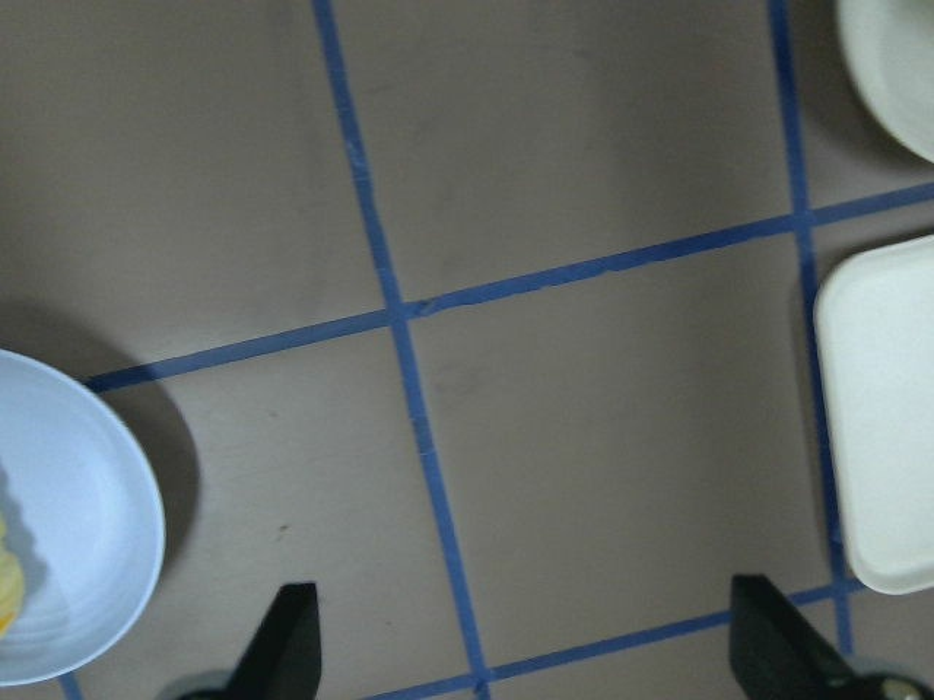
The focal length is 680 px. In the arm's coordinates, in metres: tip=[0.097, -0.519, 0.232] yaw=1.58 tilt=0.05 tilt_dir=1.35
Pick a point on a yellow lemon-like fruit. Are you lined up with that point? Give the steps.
Yellow lemon-like fruit: pixel (10, 572)
Going straight down, the gripper lands at: (472, 399)
Gap right in the picture ≈ -0.267 m
Gap up in the picture ≈ -0.090 m
Picture right, in the arm's axes = (cos(yaw), sin(yaw)) = (cos(1.58), sin(1.58)) = (-0.009, 1.000)
Picture up, in the arm's axes = (-sin(yaw), cos(yaw)) = (-1.000, -0.009)
Move = gap right × picture right + gap up × picture up = -0.267 × (-0.009, 1.000) + (-0.090) × (-1.000, -0.009) = (0.092, -0.266) m
Goal = tip + move = (0.097, -0.519) + (0.092, -0.266) = (0.189, -0.785) m
Distance to move = √(0.092² + (-0.266)²) = 0.281 m
Lined up (within 0.02 m)? 0.281 ≥ 0.02, so no
